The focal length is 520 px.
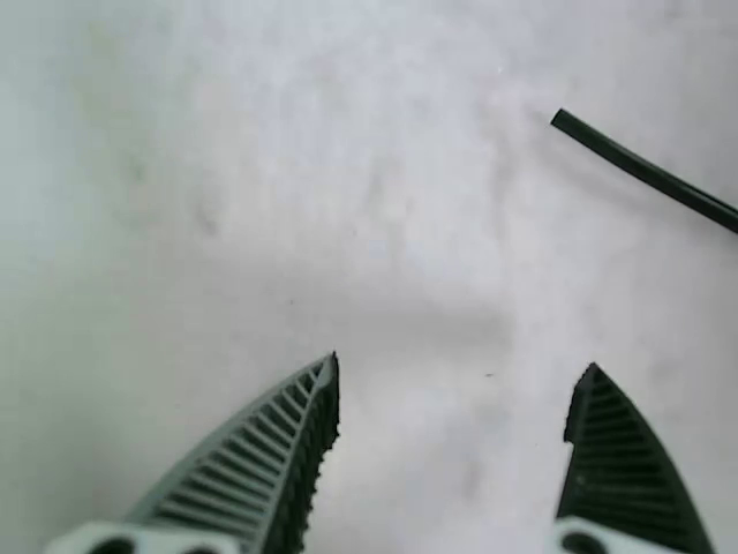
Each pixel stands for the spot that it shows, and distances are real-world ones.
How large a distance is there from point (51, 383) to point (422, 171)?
0.395 feet

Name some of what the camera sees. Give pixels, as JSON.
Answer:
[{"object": "black wire", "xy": [646, 173]}]

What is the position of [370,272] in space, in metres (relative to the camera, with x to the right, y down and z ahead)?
(0.004, 0.001, 0.135)

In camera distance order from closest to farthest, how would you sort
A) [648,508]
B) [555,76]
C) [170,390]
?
[648,508], [555,76], [170,390]

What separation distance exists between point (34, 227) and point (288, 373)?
0.268 ft

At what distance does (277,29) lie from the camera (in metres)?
0.130

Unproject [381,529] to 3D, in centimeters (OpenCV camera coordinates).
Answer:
(0.7, 7.0, 14.4)

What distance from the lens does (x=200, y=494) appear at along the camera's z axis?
0.271ft

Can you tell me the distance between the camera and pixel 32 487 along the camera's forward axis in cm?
15.6

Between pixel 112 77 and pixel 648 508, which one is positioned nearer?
pixel 648 508

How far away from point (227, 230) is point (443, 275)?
0.189ft

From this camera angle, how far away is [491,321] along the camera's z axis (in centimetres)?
13.2

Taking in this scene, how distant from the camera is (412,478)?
0.462 ft

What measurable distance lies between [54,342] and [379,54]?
0.119 meters

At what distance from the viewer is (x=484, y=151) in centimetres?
12.7

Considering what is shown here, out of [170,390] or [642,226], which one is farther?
[170,390]

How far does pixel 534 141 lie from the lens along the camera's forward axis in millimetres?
125

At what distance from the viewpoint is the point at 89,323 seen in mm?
148
